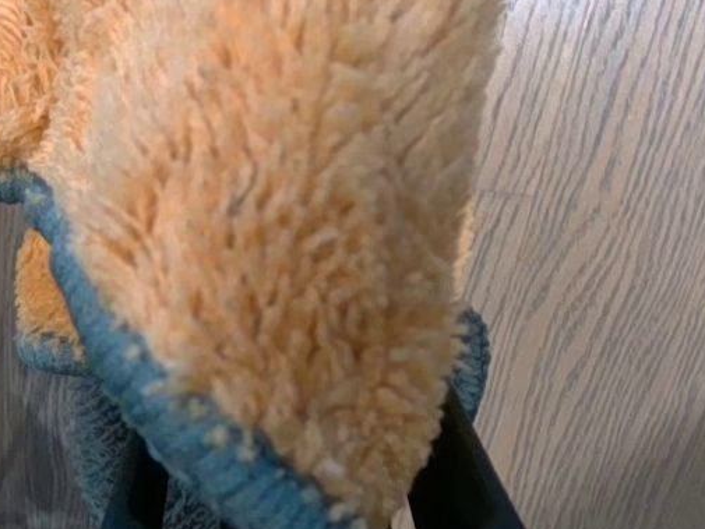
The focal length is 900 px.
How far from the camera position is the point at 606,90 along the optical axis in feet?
1.46

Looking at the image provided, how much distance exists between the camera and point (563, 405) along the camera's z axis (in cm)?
51.0

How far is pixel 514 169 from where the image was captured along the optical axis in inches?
17.79

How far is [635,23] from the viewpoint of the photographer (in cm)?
43.4

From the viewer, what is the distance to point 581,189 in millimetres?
462

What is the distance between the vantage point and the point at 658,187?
467mm

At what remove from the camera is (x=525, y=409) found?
50.8 cm

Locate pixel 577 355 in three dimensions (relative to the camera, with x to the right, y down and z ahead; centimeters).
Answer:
(11.5, 4.8, 49.9)

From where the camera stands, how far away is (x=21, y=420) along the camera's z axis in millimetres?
463
